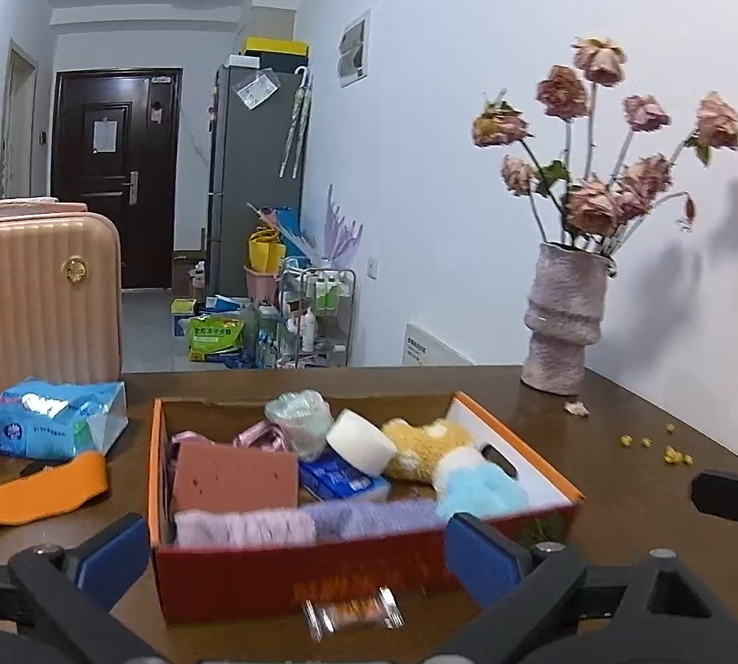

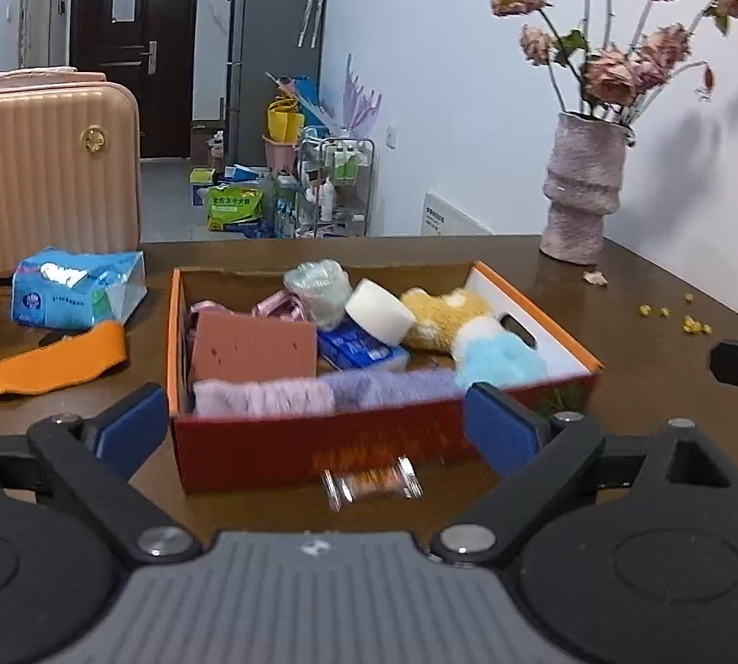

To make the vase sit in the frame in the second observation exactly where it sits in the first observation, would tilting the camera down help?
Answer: No.
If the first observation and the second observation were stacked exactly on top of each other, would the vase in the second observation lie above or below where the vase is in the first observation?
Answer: Above.
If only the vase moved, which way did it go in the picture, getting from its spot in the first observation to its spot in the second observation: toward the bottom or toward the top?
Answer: Toward the top.
